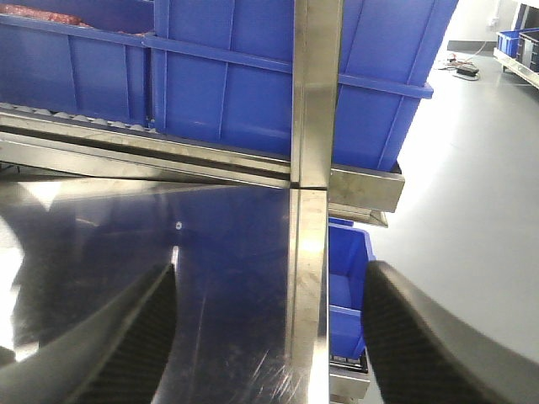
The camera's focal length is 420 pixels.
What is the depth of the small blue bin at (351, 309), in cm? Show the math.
Real size ~ 40.3 cm
Edge pixels: (351, 227), (351, 358)
Apparent size = 358 - 227 = 131 px
Distance = focal length * real size / apparent size = 420 * 40.3 / 131 = 129.2 cm
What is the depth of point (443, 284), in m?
1.734
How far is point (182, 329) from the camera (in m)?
0.432
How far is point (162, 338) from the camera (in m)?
0.107
